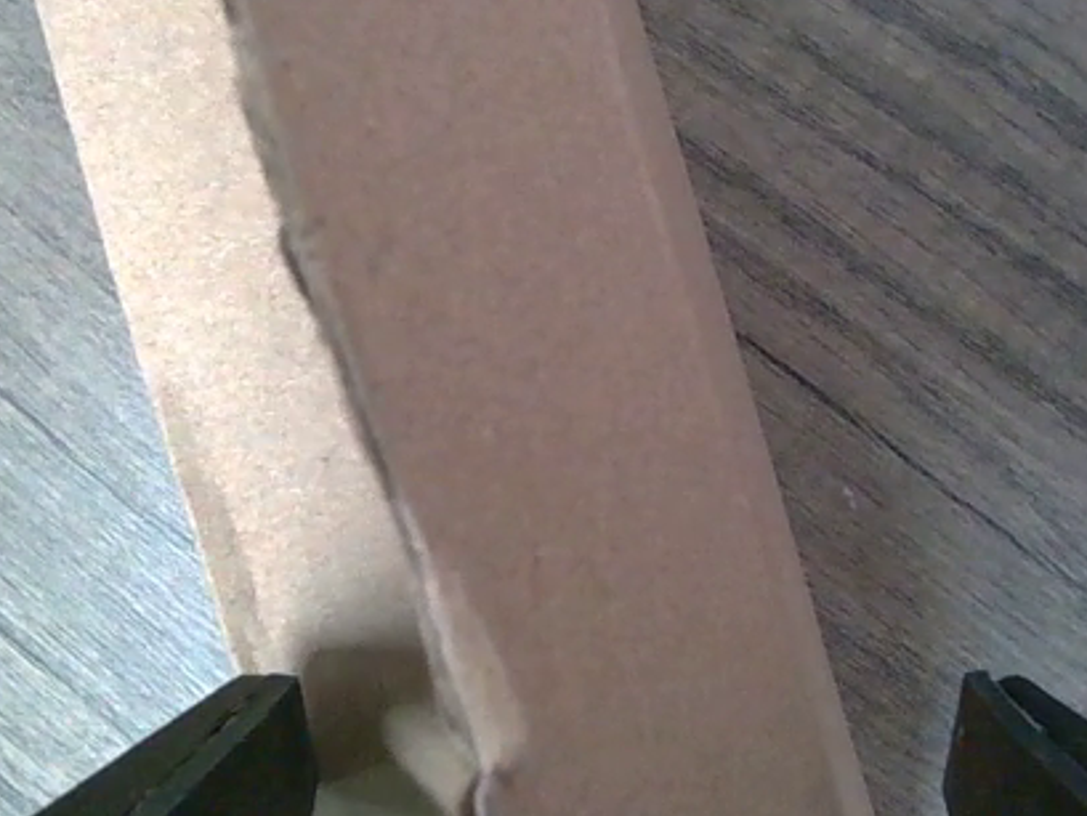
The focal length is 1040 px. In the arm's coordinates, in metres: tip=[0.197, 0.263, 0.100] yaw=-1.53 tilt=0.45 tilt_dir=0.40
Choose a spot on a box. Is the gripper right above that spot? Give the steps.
Box: pixel (362, 91)
Where the gripper would land: (631, 738)
Gap right in the picture ≈ -0.022 m
Gap up in the picture ≈ 0.058 m
Picture right, in the arm's axes = (cos(yaw), sin(yaw)) = (cos(-1.53), sin(-1.53)) = (0.041, -0.999)
Picture up, in the arm's axes = (-sin(yaw), cos(yaw)) = (0.999, 0.041)
Move = gap right · picture right + gap up · picture up = -0.022 · (0.041, -0.999) + 0.058 · (0.999, 0.041) = (0.057, 0.024) m
Goal = tip + move = (0.197, 0.263) + (0.057, 0.024) = (0.254, 0.287) m
Distance to move = √(0.057² + 0.024²) = 0.062 m
Lined up (within 0.02 m)? 0.062 ≥ 0.02, so no
